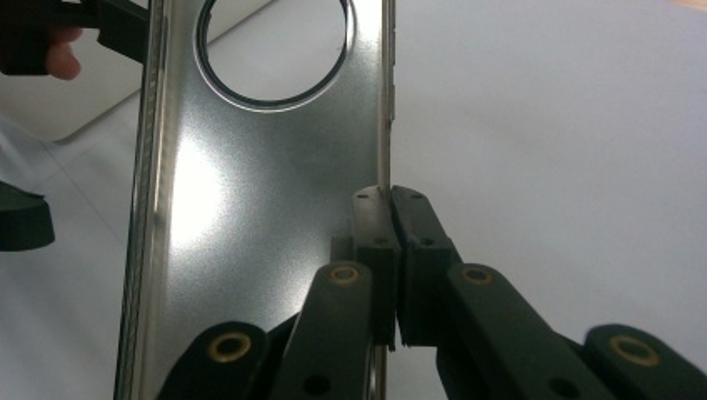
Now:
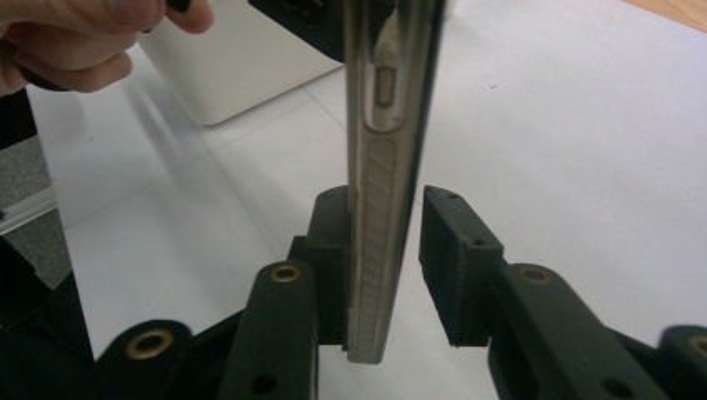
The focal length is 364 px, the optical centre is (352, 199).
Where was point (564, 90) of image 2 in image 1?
[406, 39]
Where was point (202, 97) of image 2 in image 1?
[34, 113]
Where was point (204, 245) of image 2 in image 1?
[61, 263]
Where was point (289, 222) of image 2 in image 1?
hidden
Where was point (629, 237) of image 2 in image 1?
[461, 168]
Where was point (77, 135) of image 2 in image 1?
out of view
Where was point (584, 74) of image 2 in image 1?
[425, 19]
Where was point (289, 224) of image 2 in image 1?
hidden
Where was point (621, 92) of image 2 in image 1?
[457, 31]
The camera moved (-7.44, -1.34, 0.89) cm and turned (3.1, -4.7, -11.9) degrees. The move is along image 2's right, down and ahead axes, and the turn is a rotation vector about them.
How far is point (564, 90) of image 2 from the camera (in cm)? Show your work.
Same point in image 1: (406, 39)
Lens distortion: small
Without the rotation = (406, 39) rotated by (-3.1, 4.7, 11.9) degrees = (465, 77)
Parallax in x = 465 - 564 = -99 px
Pixels from centre = 465 - 352 = 113 px
Depth = (focal length · move right - pixels from centre · move ahead) / parallax = (364 · (-7.44) - 113 · 0.89) / (-99) = (-2708.16 - 100.57) / (-99) = -2808.73 / (-99) = 28.4 cm
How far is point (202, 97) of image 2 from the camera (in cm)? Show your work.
Same point in image 1: (34, 113)
Lens distortion: small
Without the rotation = (34, 113) rotated by (-3.1, 4.7, 11.9) degrees = (107, 82)
Parallax in x = 107 - 202 = -95 px
Pixels from centre = 107 - 352 = -245 px
Depth = (focal length · move right - pixels from centre · move ahead) / parallax = (364 · (-7.44) - (-245) · 0.89) / (-95) = (-2708.16 - (-218.05)) / (-95) = -2490.11 / (-95) = 26.2 cm
